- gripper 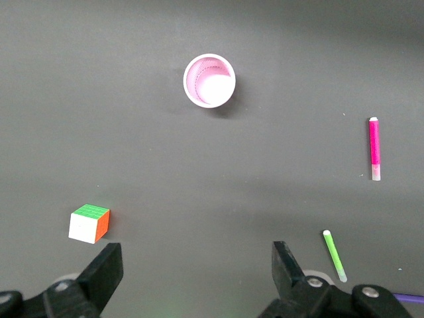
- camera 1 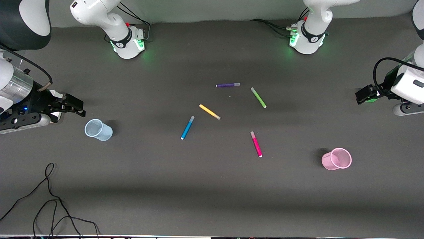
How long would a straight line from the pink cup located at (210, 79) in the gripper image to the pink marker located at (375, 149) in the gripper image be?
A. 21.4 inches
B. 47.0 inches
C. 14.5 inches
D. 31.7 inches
C
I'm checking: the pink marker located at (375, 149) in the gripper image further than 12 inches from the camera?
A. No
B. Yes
B
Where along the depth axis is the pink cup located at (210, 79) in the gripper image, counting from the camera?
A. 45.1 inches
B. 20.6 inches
B
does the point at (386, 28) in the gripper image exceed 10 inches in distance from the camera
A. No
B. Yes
B
